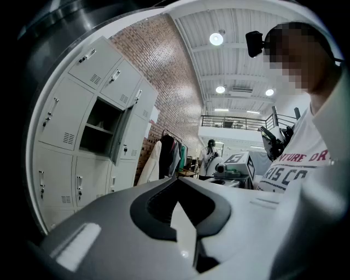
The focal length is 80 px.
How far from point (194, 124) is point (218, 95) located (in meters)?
3.185

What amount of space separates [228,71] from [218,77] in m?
0.636

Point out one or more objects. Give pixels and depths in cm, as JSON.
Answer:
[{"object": "grey locker door", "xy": [121, 136], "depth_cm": 48.4}]

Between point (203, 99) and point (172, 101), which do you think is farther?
point (203, 99)

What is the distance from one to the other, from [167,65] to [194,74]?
263.1 centimetres

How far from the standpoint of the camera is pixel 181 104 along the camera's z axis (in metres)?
2.643

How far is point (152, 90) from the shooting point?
3.022 ft

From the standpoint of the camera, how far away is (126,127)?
0.489 m

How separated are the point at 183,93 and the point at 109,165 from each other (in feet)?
9.728

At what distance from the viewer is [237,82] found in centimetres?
364.2

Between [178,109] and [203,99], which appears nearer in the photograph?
[178,109]

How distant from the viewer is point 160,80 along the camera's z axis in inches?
63.32

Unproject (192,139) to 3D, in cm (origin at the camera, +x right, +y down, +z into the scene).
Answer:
(86.3, 0.2, 413.5)

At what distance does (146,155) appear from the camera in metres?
1.544

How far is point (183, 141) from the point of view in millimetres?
3117

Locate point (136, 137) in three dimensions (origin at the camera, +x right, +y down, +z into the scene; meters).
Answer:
(-0.407, -0.023, 0.819)

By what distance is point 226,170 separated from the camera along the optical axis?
0.582 feet

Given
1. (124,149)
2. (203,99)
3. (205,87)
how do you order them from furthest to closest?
(203,99)
(205,87)
(124,149)
